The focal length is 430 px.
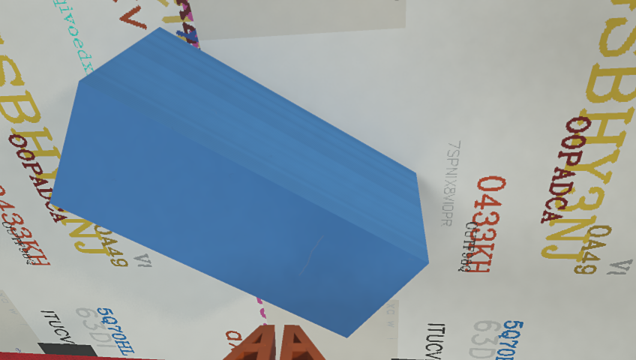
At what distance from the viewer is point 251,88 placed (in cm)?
13.1

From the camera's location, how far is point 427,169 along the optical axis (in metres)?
0.147

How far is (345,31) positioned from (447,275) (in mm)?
106

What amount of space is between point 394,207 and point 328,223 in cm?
2.5

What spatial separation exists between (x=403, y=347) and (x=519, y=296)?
0.196 ft

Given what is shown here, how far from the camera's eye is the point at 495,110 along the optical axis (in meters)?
0.133

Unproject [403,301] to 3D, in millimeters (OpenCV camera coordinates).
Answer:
(37, 53, 187)

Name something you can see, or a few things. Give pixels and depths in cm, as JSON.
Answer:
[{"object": "block", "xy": [240, 184], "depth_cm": 10.5}]

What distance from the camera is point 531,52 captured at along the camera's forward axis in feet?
0.399

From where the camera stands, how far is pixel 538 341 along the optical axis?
192 millimetres

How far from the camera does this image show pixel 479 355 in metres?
0.202

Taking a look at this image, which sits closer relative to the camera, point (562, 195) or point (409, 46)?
point (409, 46)

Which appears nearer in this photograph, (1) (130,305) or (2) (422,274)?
(2) (422,274)

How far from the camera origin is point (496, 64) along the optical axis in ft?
0.409

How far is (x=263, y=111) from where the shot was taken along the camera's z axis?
125mm

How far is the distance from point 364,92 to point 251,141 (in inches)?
1.68

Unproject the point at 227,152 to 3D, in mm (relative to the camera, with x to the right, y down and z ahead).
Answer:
(-22, -7, 103)
